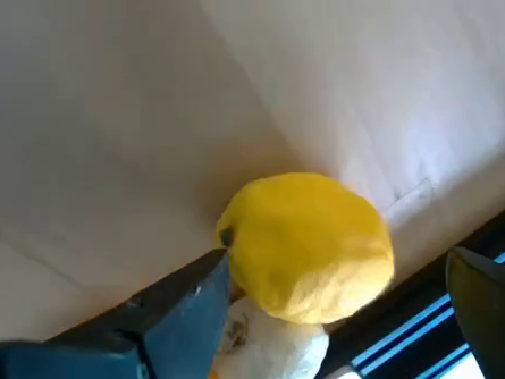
offset to the yellow lemon at <301, 230>, gripper frame (centimetres) = 1.1 to the left, 0.7 up, 0.9 forward
